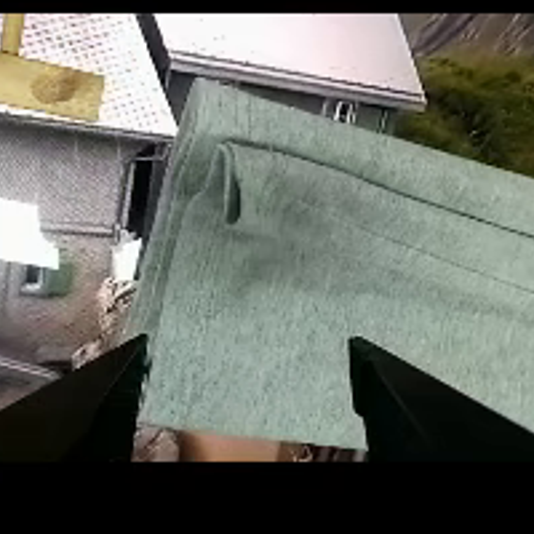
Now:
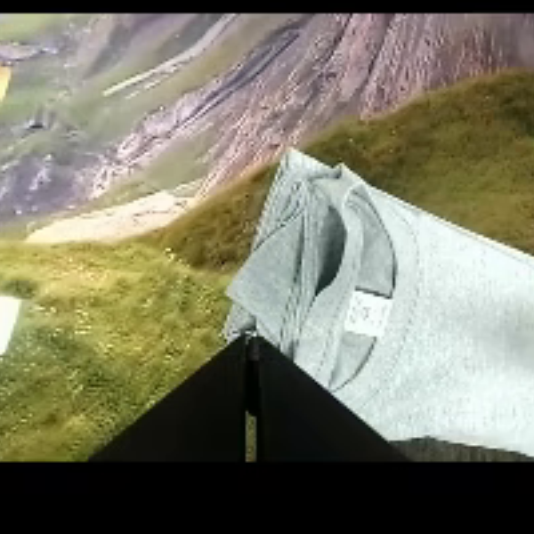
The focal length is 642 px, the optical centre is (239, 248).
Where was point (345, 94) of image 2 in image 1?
out of view
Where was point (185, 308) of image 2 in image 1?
out of view
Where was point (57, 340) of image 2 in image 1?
out of view
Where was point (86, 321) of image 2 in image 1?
out of view
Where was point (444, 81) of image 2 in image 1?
out of view
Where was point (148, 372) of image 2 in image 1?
out of view
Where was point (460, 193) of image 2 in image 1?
out of view
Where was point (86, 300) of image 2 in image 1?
out of view
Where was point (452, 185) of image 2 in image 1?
out of view
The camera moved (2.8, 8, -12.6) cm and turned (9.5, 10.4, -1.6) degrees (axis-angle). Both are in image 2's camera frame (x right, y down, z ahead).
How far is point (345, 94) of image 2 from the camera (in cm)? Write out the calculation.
Same point in image 1: out of view, so can't triangulate
Depth ≈ 32.6 cm
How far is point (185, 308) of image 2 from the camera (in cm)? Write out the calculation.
Same point in image 1: out of view, so can't triangulate
Depth ≈ 27.9 cm
